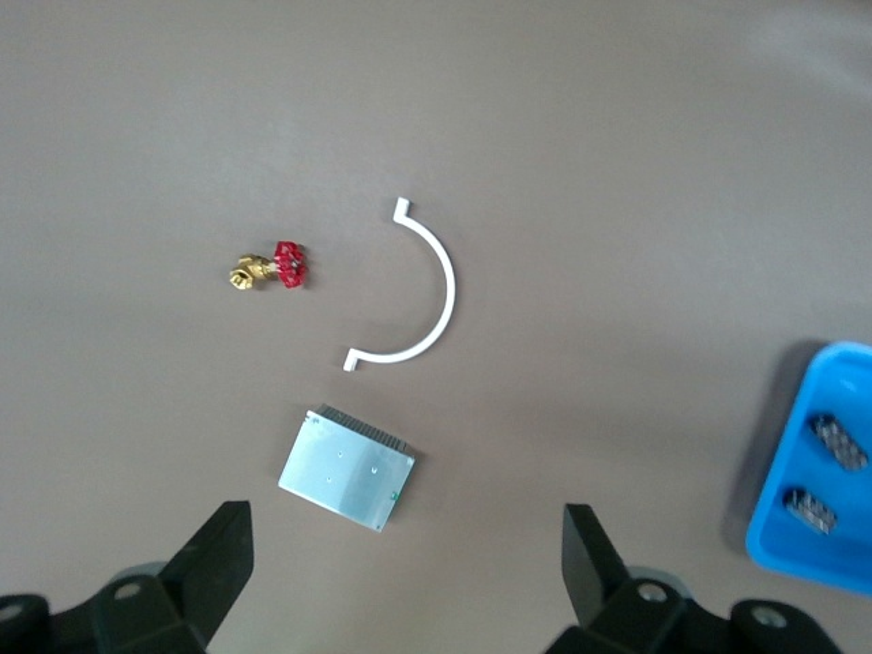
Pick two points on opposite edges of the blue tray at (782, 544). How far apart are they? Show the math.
Physical span ≈ 23.8 cm
Opposite edges: (808, 367), (808, 578)
Span in pixels = 578 − 367 = 211 px
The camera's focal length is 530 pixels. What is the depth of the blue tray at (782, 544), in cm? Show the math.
Distance = focal length × physical span / span in pixels = 530 × 23.8 / 211 = 59.8 cm
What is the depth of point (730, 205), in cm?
56.0
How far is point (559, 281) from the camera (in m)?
0.582
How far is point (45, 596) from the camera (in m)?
0.677
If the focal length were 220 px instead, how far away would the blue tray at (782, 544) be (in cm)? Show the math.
Distance = focal length × physical span / span in pixels = 220 × 23.8 / 211 = 24.8 cm
